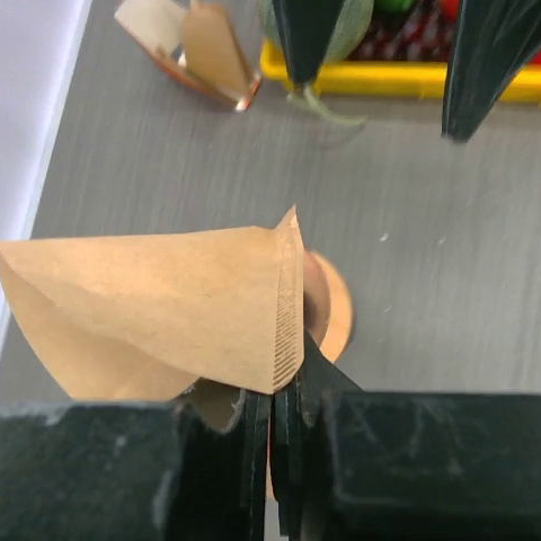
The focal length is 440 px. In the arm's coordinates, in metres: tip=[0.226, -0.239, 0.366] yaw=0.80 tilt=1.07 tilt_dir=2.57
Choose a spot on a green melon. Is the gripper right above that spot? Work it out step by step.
Green melon: pixel (356, 19)
Spot straight below the gripper: (386, 340)
Gap right in the image ≈ -0.007 m
Gap up in the image ≈ 0.313 m
Image right, in the arm's axes = (cos(yaw), sin(yaw)) = (cos(0.80), sin(0.80)) = (0.697, 0.717)
Image up, in the arm's axes = (-sin(yaw), cos(yaw)) = (-0.717, 0.697)
Move = gap right * image right + gap up * image up = -0.007 * (0.697, 0.717) + 0.313 * (-0.717, 0.697) = (-0.229, 0.213) m
New position = tip + move = (0.226, -0.239) + (-0.229, 0.213) = (-0.003, -0.026) m
Length of the move = sqrt((-0.229)^2 + 0.213^2) = 0.313 m
Lined up (within 0.02 m)? 0.313 >= 0.02, so no
